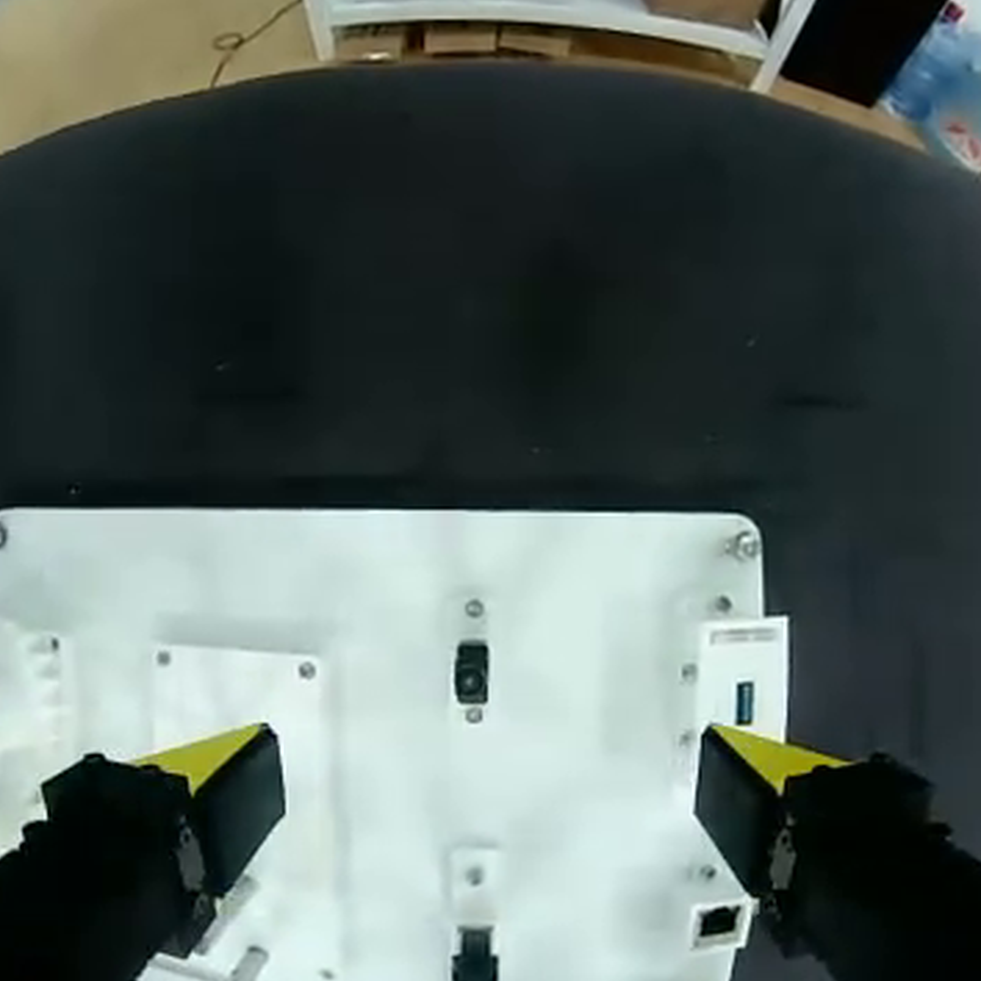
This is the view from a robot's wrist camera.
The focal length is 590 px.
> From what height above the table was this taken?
About 18.0 centimetres
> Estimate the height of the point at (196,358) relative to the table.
About 0.0 centimetres
